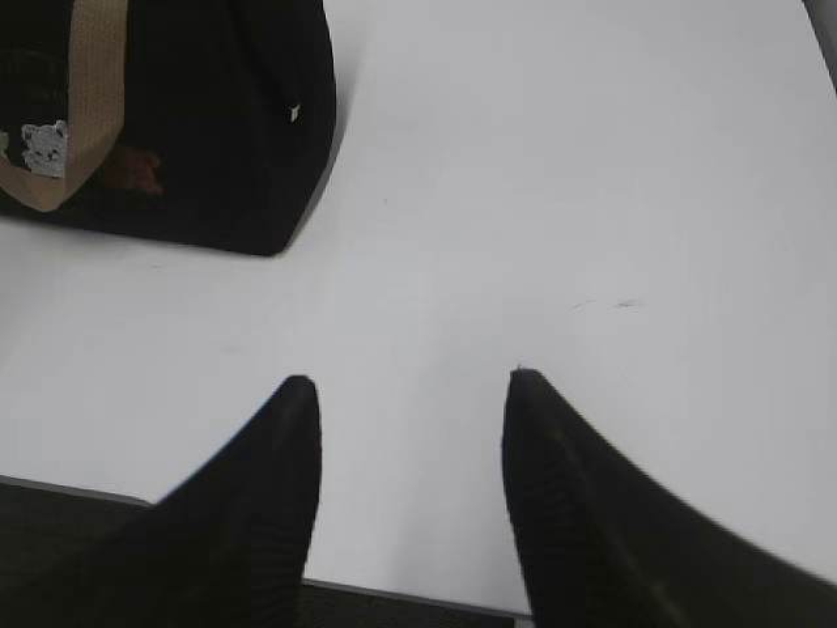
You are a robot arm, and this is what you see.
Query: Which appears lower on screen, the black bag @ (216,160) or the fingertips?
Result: The fingertips.
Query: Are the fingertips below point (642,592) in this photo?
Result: No.
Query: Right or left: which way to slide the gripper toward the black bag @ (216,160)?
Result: Left.
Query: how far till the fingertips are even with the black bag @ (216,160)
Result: Roughly 265 millimeters.
